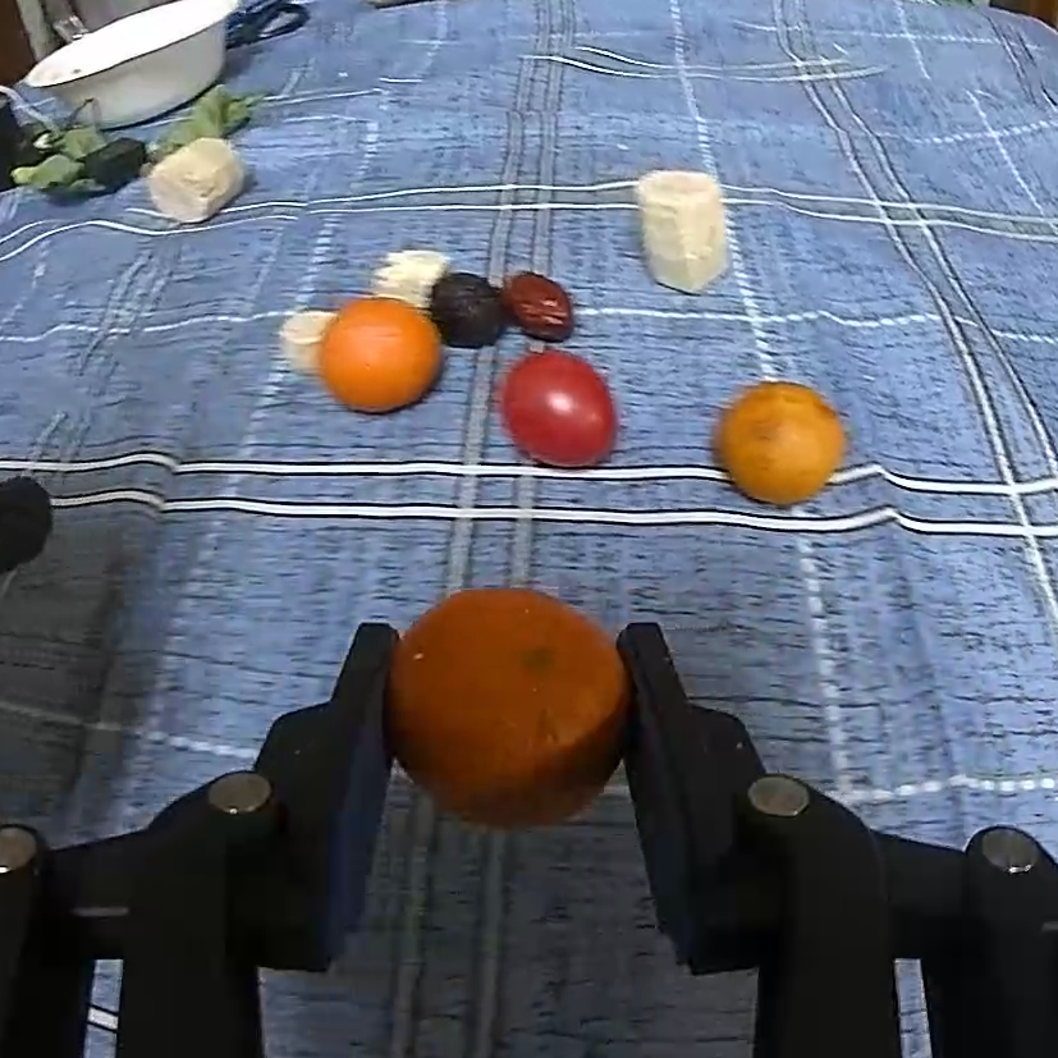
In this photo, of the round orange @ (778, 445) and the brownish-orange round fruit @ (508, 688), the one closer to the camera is the brownish-orange round fruit.
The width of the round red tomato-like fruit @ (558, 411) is 1.1 inches.
